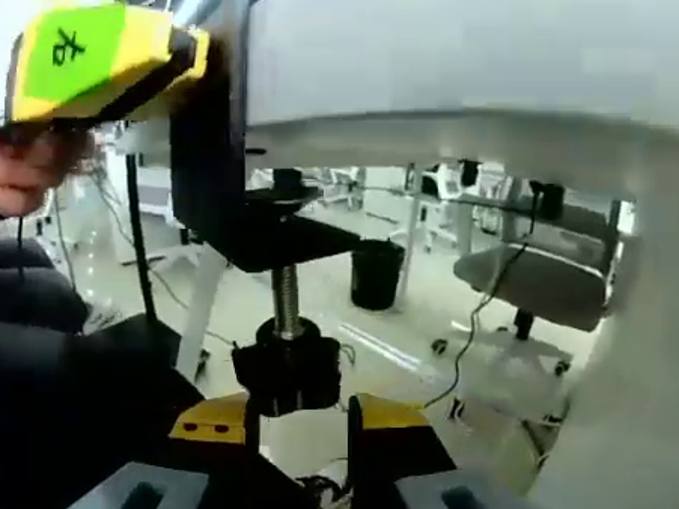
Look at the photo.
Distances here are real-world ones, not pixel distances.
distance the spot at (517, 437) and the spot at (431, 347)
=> My estimate is 50.6 cm.
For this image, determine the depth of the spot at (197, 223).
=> About 6.9 cm.
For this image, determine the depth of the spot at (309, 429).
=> Depth: 76.0 cm.
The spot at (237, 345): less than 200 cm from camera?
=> yes
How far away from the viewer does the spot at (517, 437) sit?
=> About 70.9 cm from the camera.
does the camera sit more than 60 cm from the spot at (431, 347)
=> yes
